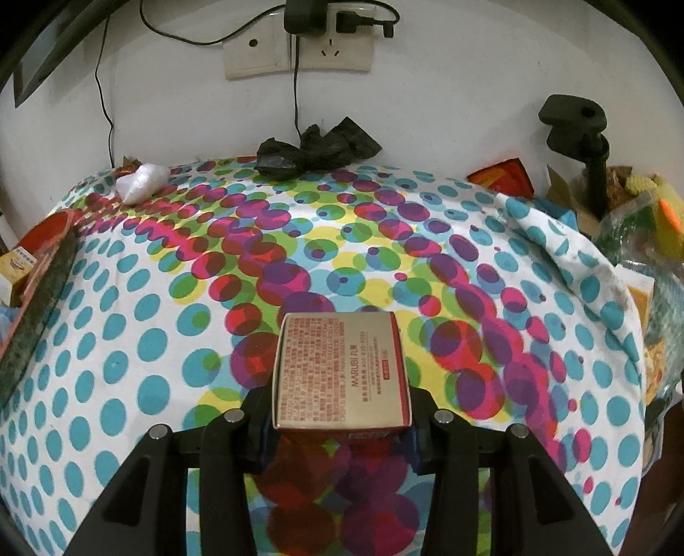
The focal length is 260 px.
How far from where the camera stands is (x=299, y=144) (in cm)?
28.3

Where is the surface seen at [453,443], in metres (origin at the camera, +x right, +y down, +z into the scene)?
(0.033, 0.043, 0.062)

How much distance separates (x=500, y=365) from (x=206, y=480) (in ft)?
0.49

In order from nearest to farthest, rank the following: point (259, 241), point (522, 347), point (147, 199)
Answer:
point (522, 347) → point (259, 241) → point (147, 199)

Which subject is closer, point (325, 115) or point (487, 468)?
point (487, 468)

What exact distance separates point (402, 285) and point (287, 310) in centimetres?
7.2

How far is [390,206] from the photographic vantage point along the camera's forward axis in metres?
0.22

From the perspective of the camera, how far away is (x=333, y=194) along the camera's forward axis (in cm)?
23.3

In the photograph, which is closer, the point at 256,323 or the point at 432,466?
the point at 432,466

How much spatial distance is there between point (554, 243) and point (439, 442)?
7.61 inches

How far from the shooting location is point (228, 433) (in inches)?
2.63

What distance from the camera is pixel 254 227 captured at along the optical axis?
0.661 feet

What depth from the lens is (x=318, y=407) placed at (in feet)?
0.25

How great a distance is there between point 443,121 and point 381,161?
92 millimetres

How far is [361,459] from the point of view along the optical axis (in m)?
0.10

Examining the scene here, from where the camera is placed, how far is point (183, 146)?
0.951 ft

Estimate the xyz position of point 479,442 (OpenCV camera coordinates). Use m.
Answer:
(0.045, 0.047, 0.066)

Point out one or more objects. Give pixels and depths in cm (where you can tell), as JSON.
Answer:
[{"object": "black clamp", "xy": [575, 141]}, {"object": "white plastic wad", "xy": [143, 182], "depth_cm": 22.7}, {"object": "black bag", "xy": [316, 148], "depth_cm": 24.8}]
